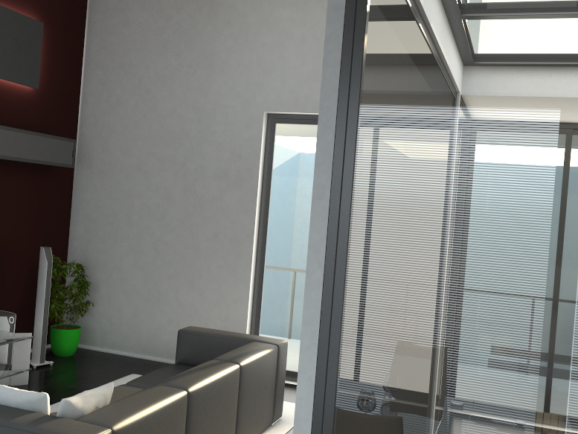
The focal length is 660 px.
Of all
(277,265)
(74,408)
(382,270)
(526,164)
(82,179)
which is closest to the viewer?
(526,164)

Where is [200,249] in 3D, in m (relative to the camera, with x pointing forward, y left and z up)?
(6.94, 0.93, -0.34)

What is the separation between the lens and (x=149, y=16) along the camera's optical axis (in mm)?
7173

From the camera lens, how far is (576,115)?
1.57 m

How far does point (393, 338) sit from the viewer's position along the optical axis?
1.71 meters

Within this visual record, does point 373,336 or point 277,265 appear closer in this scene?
point 373,336

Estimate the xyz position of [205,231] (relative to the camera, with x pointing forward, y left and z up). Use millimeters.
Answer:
(6921, 874, -148)

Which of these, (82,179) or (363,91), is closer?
(363,91)

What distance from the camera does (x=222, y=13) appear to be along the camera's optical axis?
6.89 metres

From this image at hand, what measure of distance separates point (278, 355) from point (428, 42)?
12.8ft

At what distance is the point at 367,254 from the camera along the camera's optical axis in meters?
1.73

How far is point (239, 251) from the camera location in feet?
22.3

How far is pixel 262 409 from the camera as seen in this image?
4960 mm

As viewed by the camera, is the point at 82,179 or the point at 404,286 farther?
the point at 82,179

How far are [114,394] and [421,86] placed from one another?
3535 millimetres

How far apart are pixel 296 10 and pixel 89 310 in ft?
12.9

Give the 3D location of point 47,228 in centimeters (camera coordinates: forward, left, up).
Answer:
(713, 260, -13)

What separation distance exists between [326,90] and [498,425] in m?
0.96

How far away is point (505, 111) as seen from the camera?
1.62 meters

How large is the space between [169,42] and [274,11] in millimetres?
1222

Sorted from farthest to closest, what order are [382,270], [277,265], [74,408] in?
[277,265] > [74,408] > [382,270]

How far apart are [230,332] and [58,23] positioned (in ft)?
12.8

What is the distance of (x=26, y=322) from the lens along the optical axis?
273 inches
